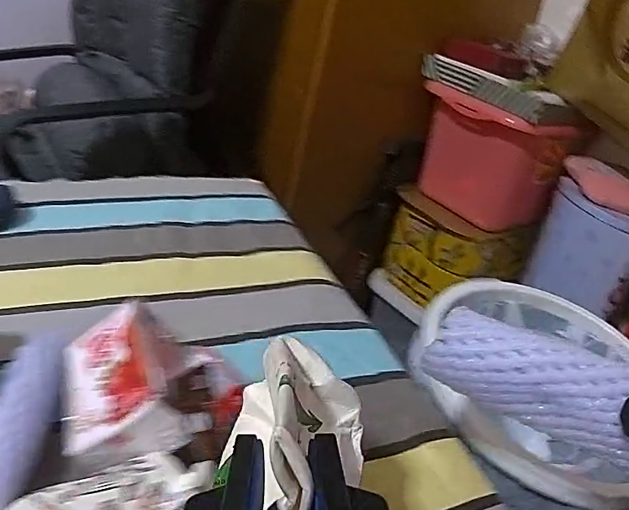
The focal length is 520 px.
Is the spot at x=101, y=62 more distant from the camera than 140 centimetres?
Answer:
no
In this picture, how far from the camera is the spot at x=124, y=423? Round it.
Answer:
19 centimetres
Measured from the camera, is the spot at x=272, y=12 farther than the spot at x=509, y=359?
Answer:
yes
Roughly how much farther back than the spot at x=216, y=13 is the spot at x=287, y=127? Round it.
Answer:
16 centimetres
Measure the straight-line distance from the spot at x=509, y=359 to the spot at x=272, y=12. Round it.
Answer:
67 centimetres
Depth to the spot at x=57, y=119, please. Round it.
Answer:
48 centimetres
